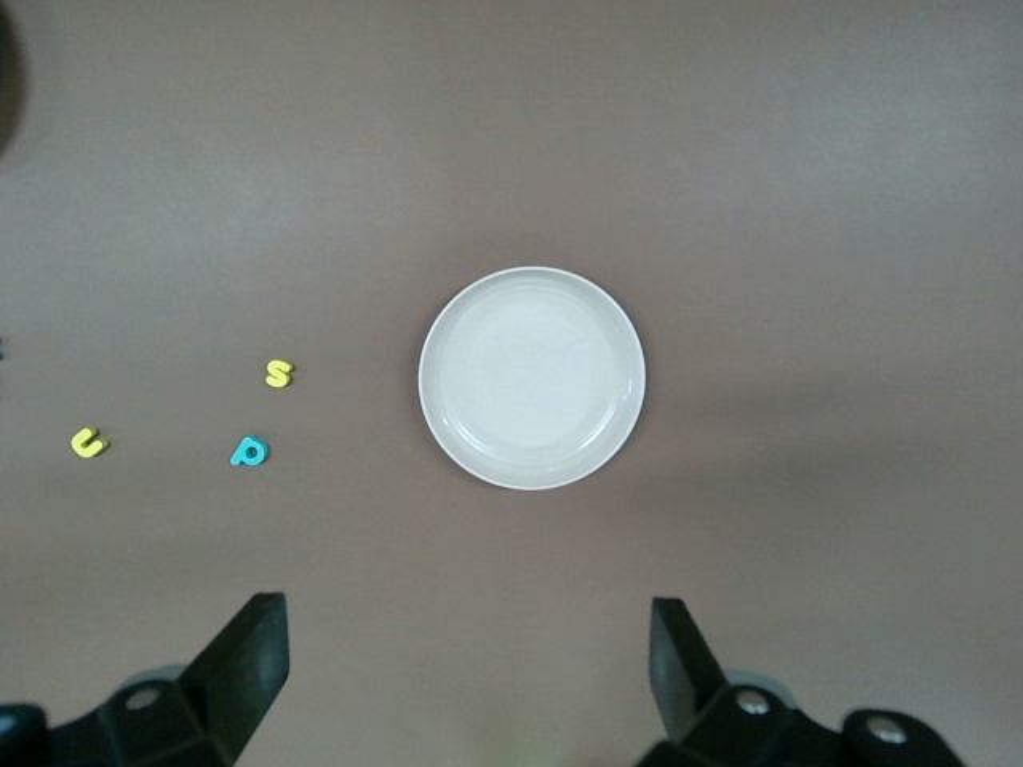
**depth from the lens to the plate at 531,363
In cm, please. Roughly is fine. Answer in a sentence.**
The plate at 531,363 lies at roughly 56 centimeters from the camera.

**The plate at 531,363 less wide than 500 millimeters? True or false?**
true

